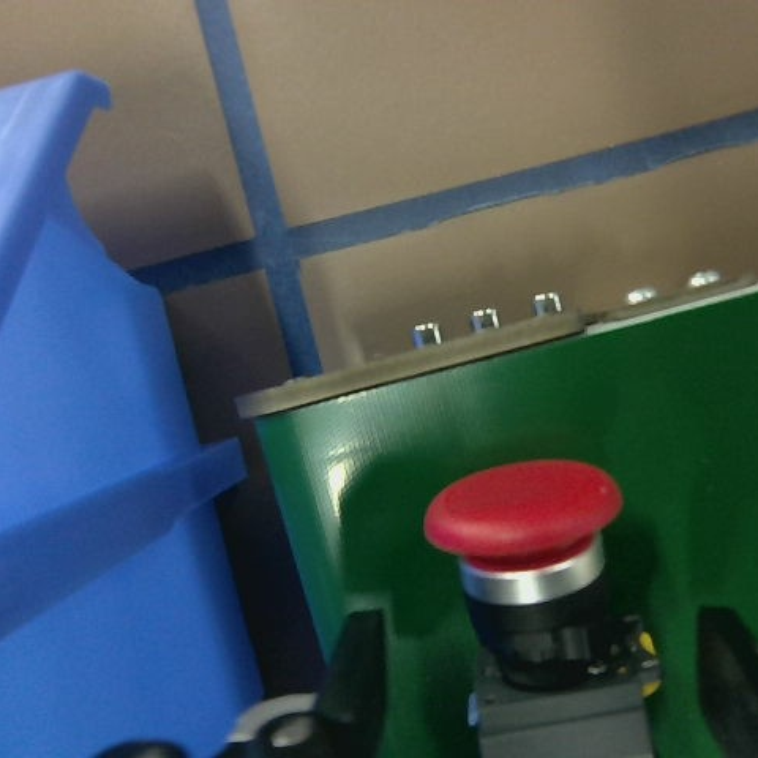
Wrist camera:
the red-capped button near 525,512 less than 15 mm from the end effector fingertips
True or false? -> False
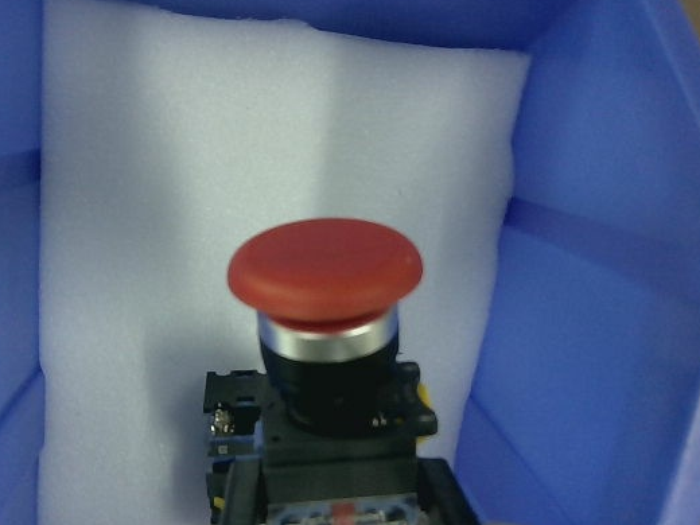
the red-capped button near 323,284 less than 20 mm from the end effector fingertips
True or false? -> False
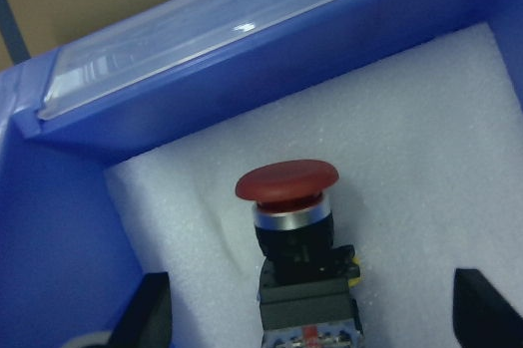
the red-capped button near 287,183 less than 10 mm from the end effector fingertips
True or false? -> False
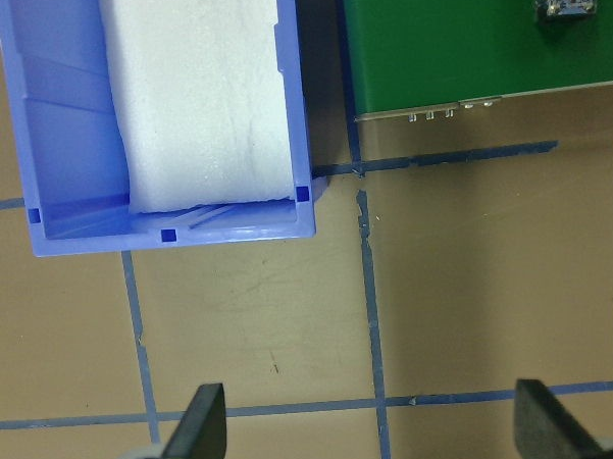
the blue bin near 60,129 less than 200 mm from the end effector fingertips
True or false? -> False
